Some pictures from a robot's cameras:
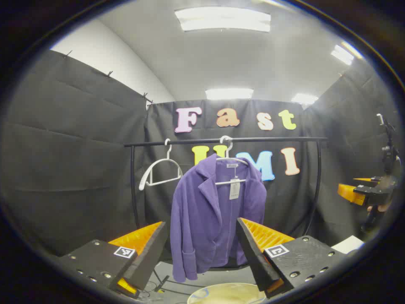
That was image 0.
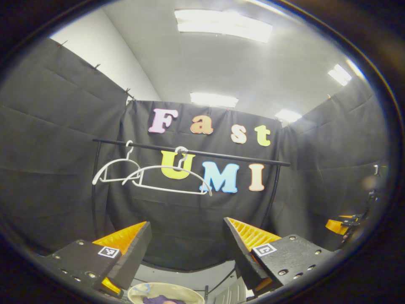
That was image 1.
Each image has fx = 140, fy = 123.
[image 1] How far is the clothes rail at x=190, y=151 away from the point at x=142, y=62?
255.8 centimeters.

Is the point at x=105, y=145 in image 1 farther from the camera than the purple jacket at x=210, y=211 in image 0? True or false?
True.

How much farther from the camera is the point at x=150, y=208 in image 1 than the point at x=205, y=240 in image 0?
70.3 centimeters.

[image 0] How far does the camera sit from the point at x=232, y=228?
51.3 centimeters.

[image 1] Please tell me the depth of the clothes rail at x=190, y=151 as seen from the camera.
57.9 centimeters.

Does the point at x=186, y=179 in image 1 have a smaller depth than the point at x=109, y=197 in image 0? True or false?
False.

